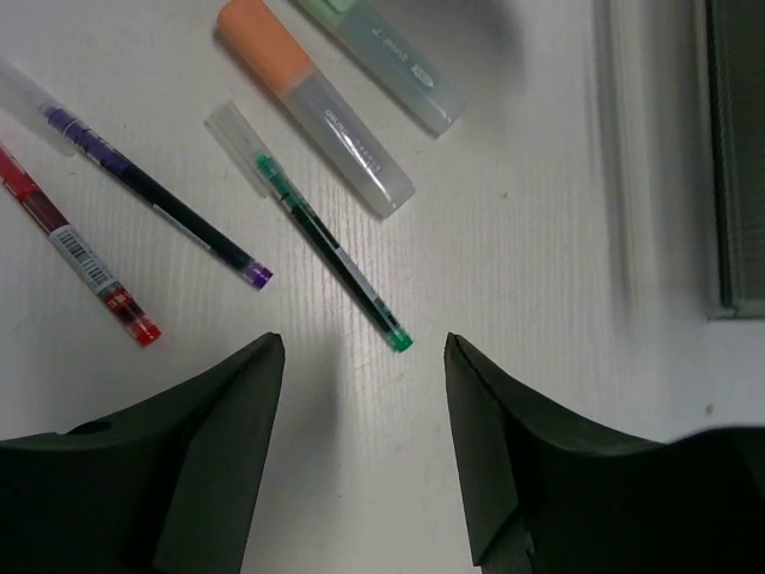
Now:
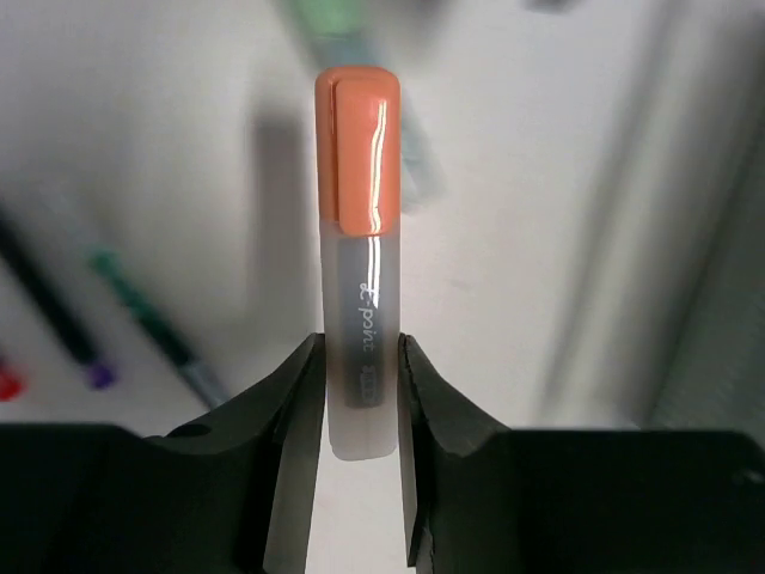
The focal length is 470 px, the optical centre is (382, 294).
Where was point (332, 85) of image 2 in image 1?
out of view
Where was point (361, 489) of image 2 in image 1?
hidden
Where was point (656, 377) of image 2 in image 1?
[700, 250]
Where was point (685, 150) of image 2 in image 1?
[636, 48]
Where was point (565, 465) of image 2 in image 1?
on the gripper
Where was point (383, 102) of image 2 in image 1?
out of view
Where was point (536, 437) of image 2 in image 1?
on the gripper
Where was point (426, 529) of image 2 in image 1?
on the gripper
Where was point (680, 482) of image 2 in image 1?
on the gripper
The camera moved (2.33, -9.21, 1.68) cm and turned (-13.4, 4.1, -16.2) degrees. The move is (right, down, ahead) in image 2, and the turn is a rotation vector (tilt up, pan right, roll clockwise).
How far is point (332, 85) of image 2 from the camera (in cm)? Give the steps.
Same point in image 1: out of view, so can't triangulate
Estimated depth ≈ 11.8 cm
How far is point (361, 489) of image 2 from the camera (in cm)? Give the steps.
Same point in image 1: hidden, so can't triangulate
Estimated depth ≈ 23.3 cm
